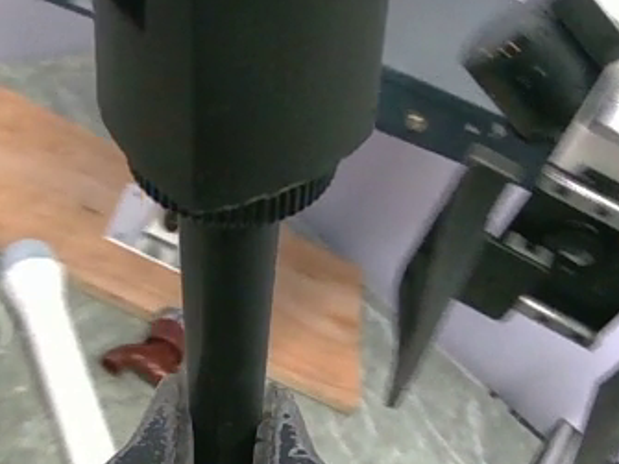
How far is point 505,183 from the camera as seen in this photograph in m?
0.345

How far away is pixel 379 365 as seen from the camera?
813mm

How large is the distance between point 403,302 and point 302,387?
33.7 cm

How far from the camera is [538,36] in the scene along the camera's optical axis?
403 mm

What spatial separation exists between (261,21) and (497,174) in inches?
11.41

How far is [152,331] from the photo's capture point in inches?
25.16

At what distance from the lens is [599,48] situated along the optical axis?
0.408 m

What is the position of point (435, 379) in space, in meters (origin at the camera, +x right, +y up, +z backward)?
(0.132, -0.157, -0.841)

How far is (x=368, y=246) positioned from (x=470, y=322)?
14.7 centimetres

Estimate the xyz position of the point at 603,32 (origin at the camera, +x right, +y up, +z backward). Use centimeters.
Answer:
(14.3, 9.7, -40.6)

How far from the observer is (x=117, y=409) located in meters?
0.595

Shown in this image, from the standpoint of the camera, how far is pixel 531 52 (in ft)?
1.329

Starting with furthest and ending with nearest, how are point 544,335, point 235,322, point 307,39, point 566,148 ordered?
point 544,335, point 566,148, point 235,322, point 307,39

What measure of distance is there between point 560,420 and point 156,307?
0.496 meters

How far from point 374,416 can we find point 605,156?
17.97 inches

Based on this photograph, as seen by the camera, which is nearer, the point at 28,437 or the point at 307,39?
the point at 307,39

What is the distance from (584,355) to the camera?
875 millimetres

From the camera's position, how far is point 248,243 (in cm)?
8.9

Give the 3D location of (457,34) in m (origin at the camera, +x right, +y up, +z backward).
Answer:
(0.109, 0.146, -0.615)

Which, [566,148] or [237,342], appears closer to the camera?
[237,342]

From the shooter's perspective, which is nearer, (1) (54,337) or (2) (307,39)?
(2) (307,39)

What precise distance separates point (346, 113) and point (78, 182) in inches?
28.35

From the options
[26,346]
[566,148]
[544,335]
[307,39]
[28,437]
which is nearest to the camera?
[307,39]
